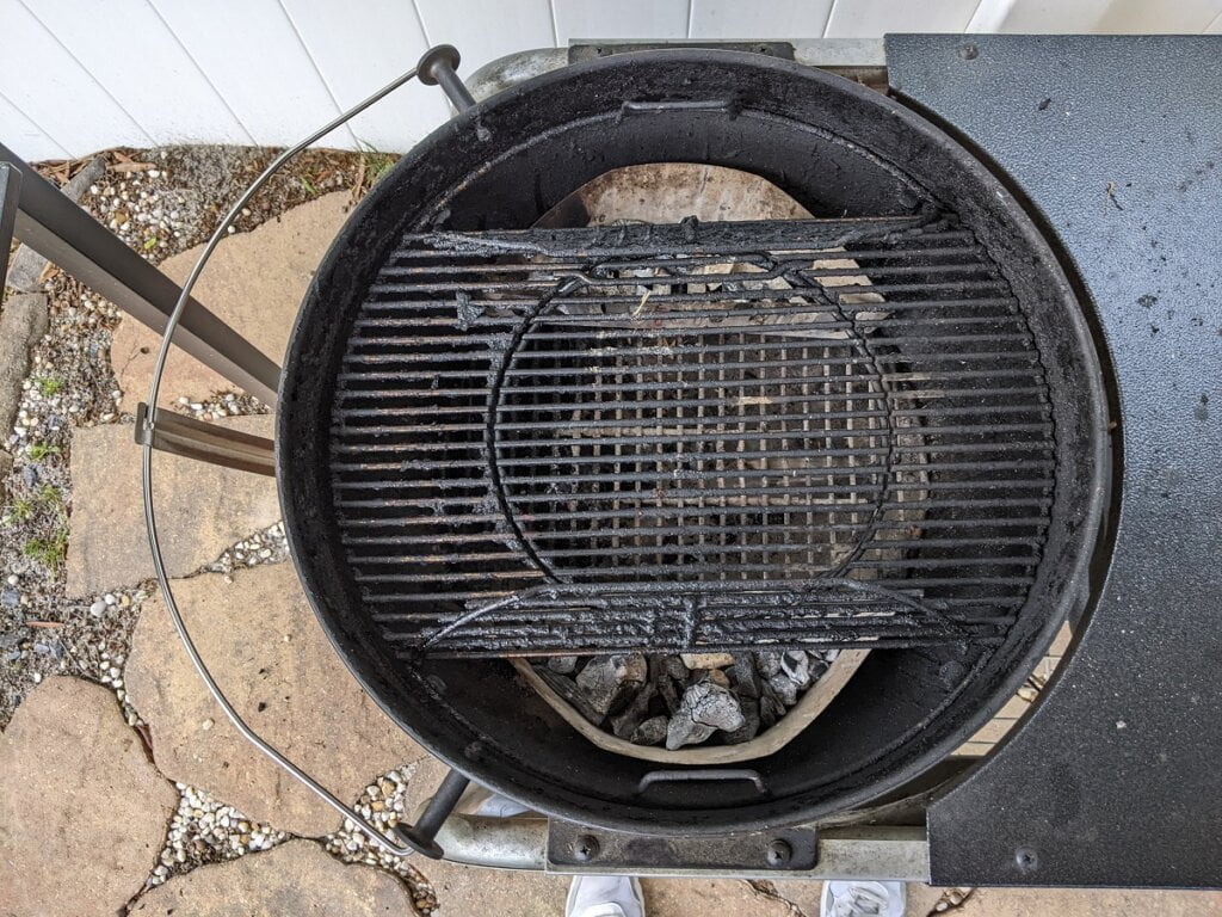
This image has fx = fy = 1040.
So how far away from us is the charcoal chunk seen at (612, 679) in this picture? ~84.4 cm
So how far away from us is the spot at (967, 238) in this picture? ~74.7 cm
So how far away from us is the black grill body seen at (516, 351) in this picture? ~76.3 cm
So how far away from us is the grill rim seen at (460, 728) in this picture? ~73.9 cm
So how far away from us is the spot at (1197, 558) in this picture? ~72.7 cm
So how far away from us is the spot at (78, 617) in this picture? ~110.0 cm
